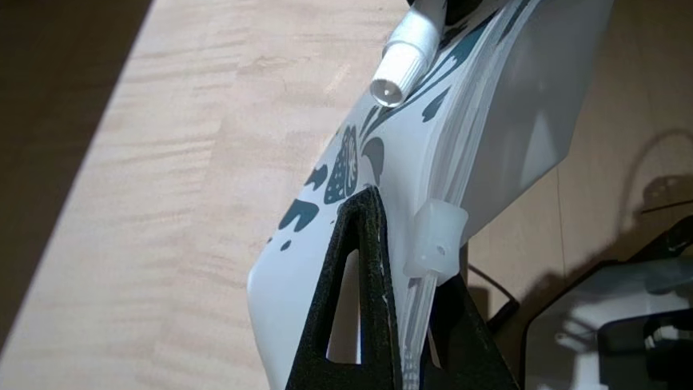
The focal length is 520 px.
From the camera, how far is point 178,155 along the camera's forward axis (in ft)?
0.93

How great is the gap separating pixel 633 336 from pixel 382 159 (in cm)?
68.1

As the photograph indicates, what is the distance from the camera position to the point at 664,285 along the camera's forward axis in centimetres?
68.7

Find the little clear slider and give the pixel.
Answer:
(436, 249)

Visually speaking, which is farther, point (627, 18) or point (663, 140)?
point (627, 18)

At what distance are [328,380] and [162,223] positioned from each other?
20.8 centimetres

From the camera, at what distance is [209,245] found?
0.25 metres

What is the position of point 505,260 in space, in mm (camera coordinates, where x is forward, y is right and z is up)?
(1019, 312, -130)

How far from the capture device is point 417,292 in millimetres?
88

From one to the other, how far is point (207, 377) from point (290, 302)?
94 millimetres

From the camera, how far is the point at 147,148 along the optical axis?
11.48 inches

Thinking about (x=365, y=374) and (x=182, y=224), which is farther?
(x=182, y=224)

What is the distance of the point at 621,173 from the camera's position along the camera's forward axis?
1.08 m

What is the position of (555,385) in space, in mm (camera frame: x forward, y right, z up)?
(648, 266, -243)

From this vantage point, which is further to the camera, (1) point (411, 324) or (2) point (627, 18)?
(2) point (627, 18)

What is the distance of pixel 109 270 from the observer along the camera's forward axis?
253 millimetres

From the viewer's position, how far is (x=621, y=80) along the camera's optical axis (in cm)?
119.9

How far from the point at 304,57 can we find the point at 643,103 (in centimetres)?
109.6
